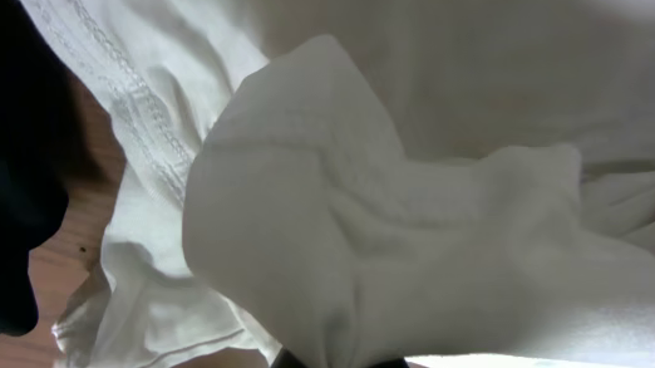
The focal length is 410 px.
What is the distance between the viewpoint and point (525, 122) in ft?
0.473

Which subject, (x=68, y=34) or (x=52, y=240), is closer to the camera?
(x=68, y=34)

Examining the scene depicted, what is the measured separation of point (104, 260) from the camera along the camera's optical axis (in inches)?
7.08

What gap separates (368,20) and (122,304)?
0.574ft

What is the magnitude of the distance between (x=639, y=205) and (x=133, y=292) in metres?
0.222

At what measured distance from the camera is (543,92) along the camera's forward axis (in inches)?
5.31

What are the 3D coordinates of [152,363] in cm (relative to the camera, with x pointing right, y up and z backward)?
(-9.4, -9.6, -22.0)

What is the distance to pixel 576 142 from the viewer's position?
14.7 centimetres

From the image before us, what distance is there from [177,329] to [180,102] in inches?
5.32

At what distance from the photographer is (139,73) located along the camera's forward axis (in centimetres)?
12.9

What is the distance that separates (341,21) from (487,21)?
0.139 feet

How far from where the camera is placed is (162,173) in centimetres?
15.2

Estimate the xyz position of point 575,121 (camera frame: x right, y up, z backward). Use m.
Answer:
(0.088, 0.022, -0.142)

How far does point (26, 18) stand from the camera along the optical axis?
121 mm

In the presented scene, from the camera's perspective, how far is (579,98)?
0.136 metres

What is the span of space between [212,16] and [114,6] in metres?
0.029

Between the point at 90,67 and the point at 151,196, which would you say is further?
the point at 151,196

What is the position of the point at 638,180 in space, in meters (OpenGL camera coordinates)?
(0.117, 0.001, -0.152)

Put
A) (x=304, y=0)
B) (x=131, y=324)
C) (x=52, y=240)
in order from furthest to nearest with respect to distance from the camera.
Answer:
(x=131, y=324), (x=52, y=240), (x=304, y=0)

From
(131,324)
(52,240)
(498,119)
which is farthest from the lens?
(131,324)

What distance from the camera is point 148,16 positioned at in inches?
4.64

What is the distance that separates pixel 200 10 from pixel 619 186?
161 mm

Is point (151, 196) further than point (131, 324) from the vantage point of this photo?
No
